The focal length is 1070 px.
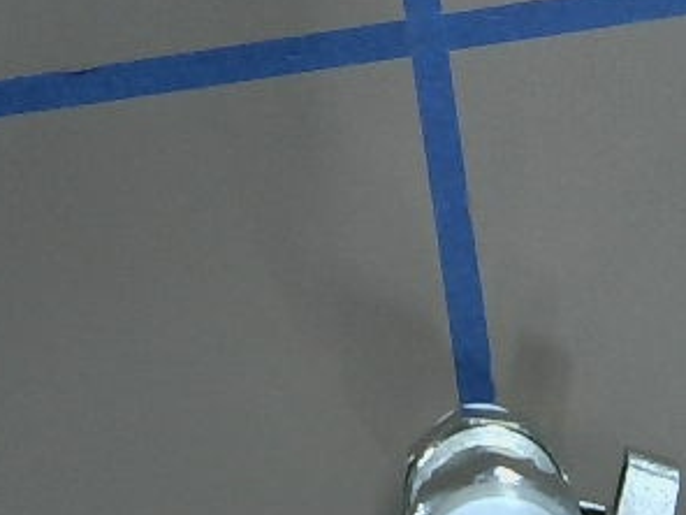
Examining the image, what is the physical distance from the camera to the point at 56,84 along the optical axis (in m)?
0.295

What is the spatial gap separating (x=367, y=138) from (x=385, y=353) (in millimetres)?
59

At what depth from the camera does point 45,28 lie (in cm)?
29.4

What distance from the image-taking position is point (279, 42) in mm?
287

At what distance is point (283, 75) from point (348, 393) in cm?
8.8

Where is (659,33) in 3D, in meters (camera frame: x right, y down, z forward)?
(0.084, -0.059, 0.276)

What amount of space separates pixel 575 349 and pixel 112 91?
0.144 meters

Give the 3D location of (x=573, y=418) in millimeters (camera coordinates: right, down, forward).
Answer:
(62, 43, 290)

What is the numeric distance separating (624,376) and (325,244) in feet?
0.289

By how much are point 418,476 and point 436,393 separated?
4.1 centimetres

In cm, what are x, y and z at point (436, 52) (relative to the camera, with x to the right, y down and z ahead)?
(2.5, -5.5, 28.3)

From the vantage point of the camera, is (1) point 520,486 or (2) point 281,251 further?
(2) point 281,251

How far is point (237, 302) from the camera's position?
29.7cm

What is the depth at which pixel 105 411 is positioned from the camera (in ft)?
0.997

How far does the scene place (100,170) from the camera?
11.68 inches

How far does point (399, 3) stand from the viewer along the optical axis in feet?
0.929

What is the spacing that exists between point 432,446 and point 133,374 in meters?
0.088

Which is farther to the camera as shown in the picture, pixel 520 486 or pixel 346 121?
pixel 346 121

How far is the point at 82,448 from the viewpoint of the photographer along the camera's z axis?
12.04 inches

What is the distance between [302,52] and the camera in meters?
0.287

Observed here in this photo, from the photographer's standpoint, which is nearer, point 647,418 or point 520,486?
point 520,486
